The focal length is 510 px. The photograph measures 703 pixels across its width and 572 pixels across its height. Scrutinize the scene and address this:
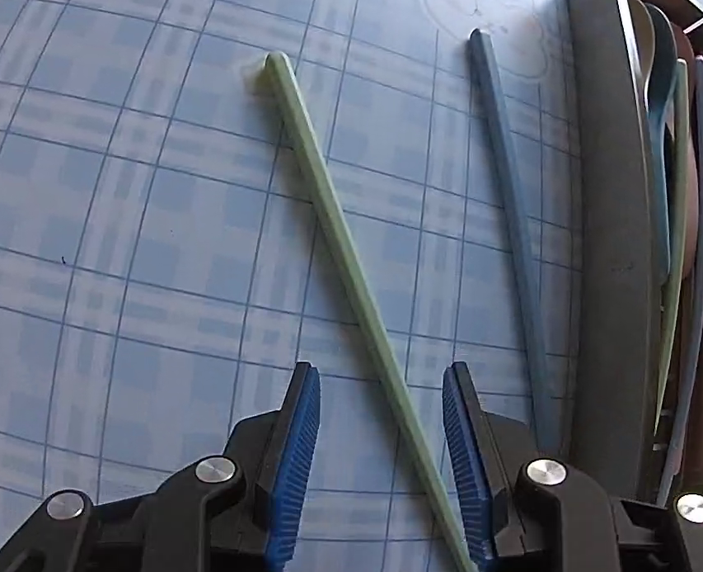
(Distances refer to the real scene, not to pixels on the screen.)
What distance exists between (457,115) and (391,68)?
30 mm

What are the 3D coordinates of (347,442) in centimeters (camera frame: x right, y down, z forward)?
(-0.2, 4.6, 14.5)

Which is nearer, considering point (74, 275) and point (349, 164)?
point (74, 275)

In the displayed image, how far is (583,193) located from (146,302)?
0.170 m

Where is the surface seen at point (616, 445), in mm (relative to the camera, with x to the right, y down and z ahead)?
(87, 55, 146)

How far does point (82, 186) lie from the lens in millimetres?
129

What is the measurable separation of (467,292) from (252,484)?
107 mm

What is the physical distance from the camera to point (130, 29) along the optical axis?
0.140 m

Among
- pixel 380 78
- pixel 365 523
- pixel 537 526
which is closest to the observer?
pixel 537 526

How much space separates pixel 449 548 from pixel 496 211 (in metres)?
0.118

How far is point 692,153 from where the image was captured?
0.199m

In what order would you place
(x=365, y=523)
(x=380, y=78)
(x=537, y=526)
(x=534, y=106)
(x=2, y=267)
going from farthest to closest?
(x=534, y=106) > (x=380, y=78) > (x=365, y=523) > (x=2, y=267) > (x=537, y=526)

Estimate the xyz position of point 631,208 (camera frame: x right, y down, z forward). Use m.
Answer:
(0.100, -0.026, 0.160)

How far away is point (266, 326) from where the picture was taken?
14.2cm

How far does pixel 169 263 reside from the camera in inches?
5.33

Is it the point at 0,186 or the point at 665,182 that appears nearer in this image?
the point at 0,186

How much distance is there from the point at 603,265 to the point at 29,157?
0.198 meters

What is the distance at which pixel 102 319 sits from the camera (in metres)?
0.127

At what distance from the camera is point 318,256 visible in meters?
0.151

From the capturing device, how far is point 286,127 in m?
0.152

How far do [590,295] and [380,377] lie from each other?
0.295 feet

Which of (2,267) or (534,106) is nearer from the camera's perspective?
(2,267)

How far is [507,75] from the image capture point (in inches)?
7.47
